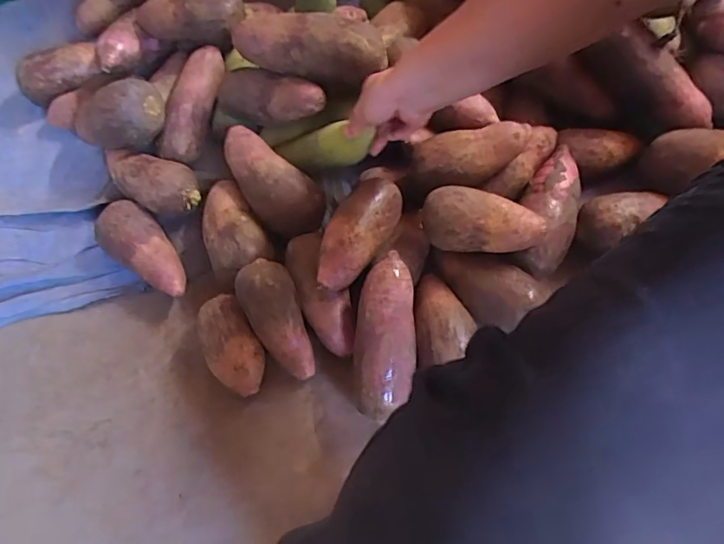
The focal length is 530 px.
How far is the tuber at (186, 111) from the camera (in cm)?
75.9
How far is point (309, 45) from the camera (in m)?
0.628
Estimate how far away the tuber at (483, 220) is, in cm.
61.7
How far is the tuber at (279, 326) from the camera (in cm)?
62.0
